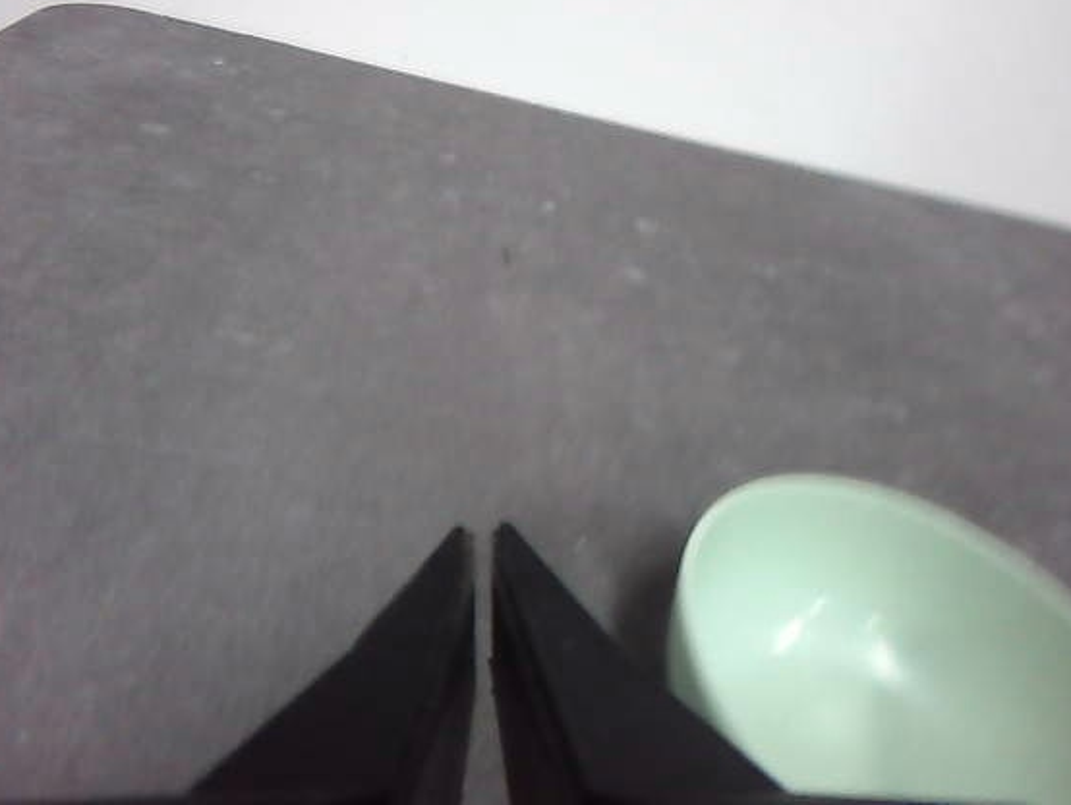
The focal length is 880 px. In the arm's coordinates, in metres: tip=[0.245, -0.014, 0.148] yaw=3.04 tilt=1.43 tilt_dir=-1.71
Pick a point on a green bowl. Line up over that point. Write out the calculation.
Green bowl: pixel (868, 649)
Going straight down, the gripper lands: below the image
Gap right in the image ~ 0.155 m
Gap up in the image ~ 0.113 m
Image right, in the arm's axes = (cos(yaw), sin(yaw)) = (cos(3.04), sin(3.04)) = (-0.995, 0.101)
Image up, in the arm's axes = (-sin(yaw), cos(yaw)) = (-0.101, -0.995)
Move = gap right * image right + gap up * image up = 0.155 * (-0.995, 0.101) + 0.113 * (-0.101, -0.995) = (-0.166, -0.097) m
Goal = tip + move = (0.245, -0.014) + (-0.166, -0.097) = (0.079, -0.111) m
Length of the move = sqrt((-0.166)**2 + (-0.097)**2) = 0.192 m
Lined up before moving (within 0.02 m)? 0.192 >= 0.02, so no
